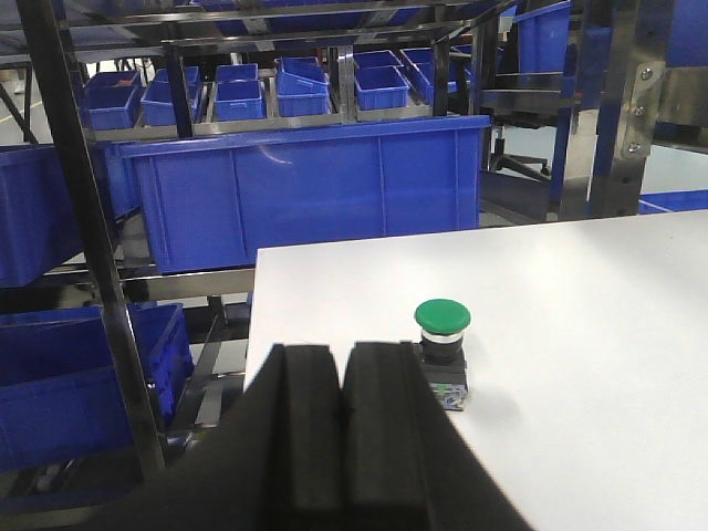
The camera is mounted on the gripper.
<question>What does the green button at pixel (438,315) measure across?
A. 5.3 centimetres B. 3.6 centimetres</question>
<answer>B.</answer>
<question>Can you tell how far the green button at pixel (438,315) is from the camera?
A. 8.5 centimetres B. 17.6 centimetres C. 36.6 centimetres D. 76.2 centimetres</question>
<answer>C.</answer>
